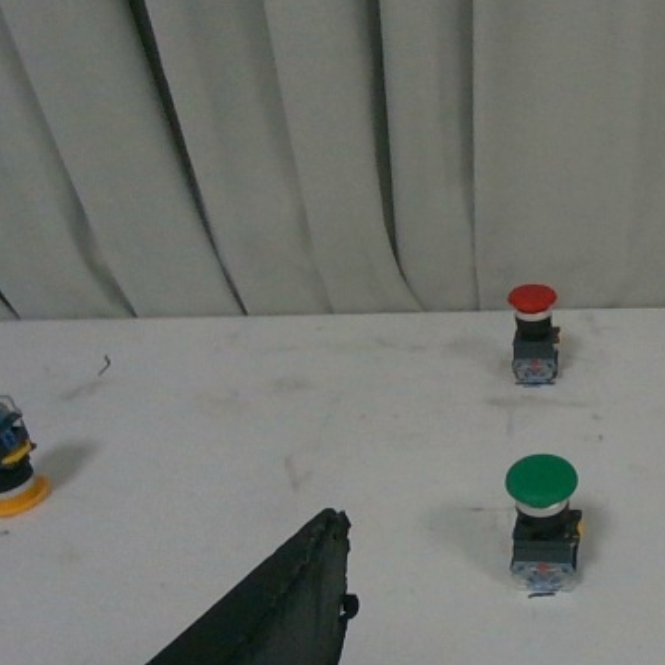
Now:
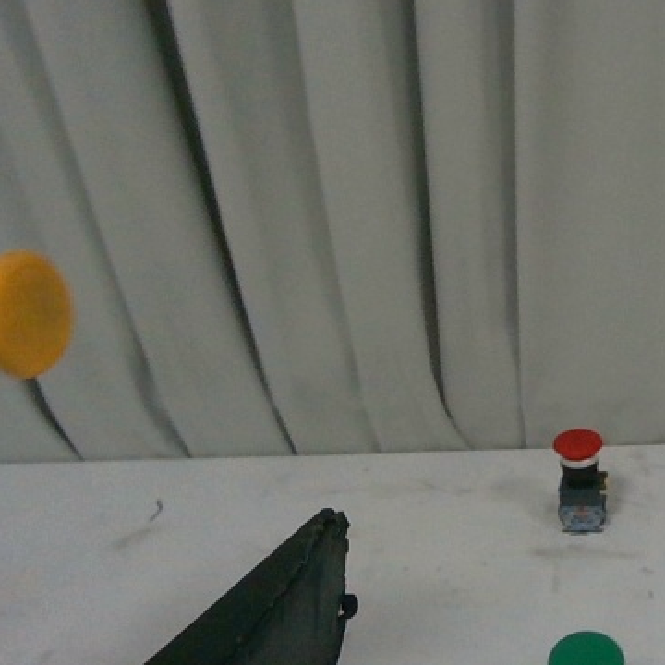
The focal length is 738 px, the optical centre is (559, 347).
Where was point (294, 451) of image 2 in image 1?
[244, 311]
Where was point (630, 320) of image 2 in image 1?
[586, 180]
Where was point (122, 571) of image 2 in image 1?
[75, 420]
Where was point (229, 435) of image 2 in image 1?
[177, 293]
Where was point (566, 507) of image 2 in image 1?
[519, 359]
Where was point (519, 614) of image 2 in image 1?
[475, 454]
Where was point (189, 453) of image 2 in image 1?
[134, 312]
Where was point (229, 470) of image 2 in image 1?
[179, 329]
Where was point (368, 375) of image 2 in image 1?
[320, 232]
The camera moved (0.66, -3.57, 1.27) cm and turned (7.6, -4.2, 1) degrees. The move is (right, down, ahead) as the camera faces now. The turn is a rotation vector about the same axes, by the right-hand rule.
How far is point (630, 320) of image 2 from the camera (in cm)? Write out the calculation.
Same point in image 1: (586, 180)
Lens distortion: small
With the camera's turn undone = (586, 180) rotated by (-7.6, 4.2, -1) degrees = (637, 279)
Disparity in y = 279 - 320 = -41 px
Pixels from centre = 279 - 347 = -68 px
Depth = (focal length × move down - pixels from centre × move ahead) / disparity = (738 × (-3.57) - (-68) × 1.27) / (-41) = (-2634.66 - (-86.36)) / (-41) = -2548.3 / (-41) = 62.2 cm
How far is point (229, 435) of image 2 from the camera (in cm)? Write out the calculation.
Same point in image 1: (177, 293)
Lens distortion: small
With the camera's turn undone = (177, 293) rotated by (-7.6, 4.2, -1) degrees = (243, 397)
Disparity in y = 397 - 435 = -38 px
Pixels from centre = 397 - 347 = 50 px
Depth = (focal length × move down - pixels from centre × move ahead) / disparity = (738 × (-3.57) - 50 × 1.27) / (-38) = (-2634.66 - 63.5) / (-38) = -2698.16 / (-38) = 71.0 cm
